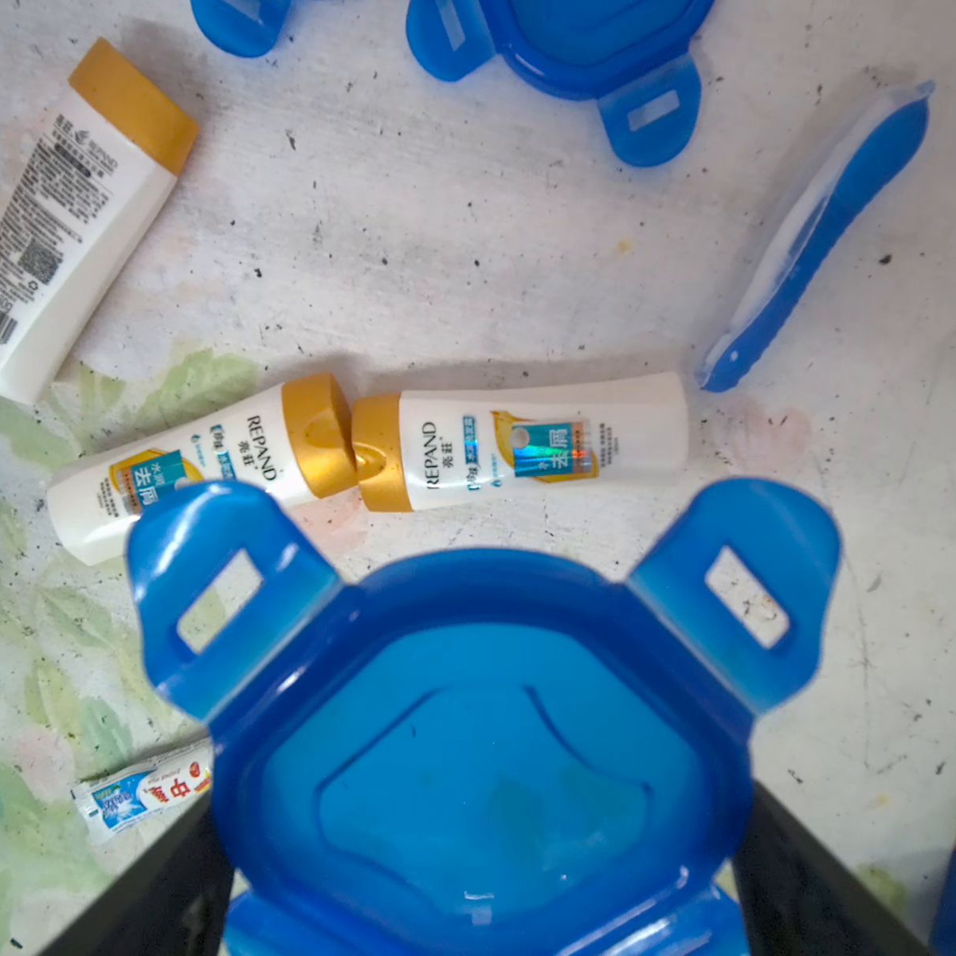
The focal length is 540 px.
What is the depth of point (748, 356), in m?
0.194
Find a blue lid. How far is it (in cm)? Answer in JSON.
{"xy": [607, 51], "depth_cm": 17.9}
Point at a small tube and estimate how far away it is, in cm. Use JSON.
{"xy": [442, 446], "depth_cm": 19.4}
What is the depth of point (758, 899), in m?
0.082
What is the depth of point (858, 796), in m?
0.239
